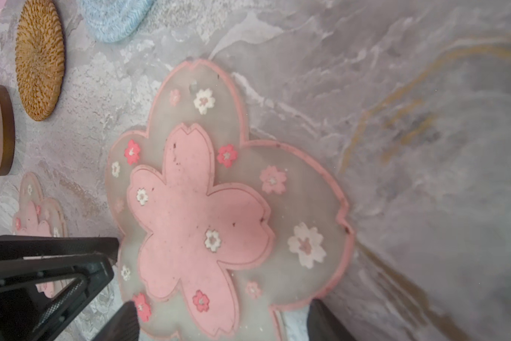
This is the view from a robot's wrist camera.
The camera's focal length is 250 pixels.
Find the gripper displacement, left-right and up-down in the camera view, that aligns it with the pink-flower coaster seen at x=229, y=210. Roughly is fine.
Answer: Right 1 centimeter and up 2 centimeters.
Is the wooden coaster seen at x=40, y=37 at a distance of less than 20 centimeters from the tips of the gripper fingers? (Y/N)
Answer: N.
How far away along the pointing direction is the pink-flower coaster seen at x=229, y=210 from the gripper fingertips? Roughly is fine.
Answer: 3 centimeters.
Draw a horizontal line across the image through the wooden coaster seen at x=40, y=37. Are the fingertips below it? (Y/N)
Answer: Y.
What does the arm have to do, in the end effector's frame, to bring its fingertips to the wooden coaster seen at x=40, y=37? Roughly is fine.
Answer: It's 16 centimeters left, 9 centimeters up and 20 centimeters forward.
